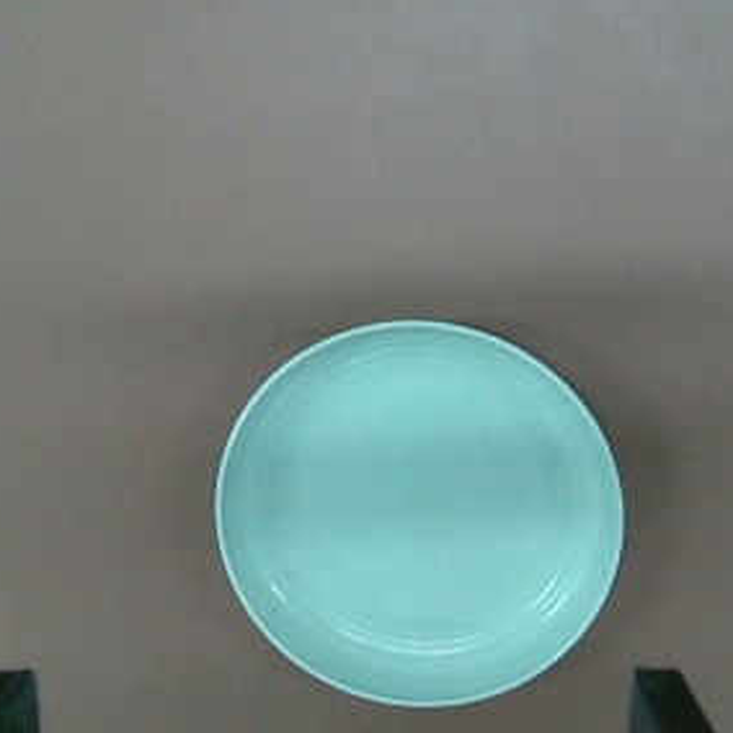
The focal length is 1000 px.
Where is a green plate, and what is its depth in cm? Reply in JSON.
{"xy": [419, 496], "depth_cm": 50.1}
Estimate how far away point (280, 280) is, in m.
0.491
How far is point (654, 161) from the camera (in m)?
0.467
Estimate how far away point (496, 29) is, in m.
0.462
